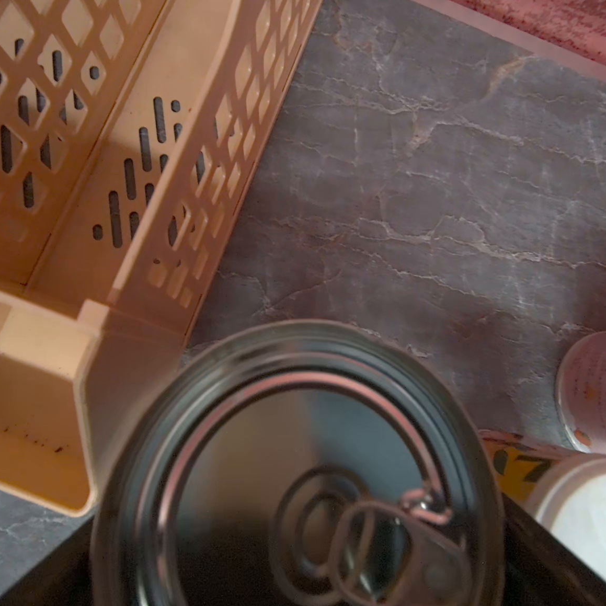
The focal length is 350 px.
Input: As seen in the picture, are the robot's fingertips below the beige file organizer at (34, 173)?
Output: yes
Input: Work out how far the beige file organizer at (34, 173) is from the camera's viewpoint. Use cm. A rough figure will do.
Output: roughly 16 cm
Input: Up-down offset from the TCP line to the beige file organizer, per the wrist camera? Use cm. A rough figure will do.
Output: 7 cm up
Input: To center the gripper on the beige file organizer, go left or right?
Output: left
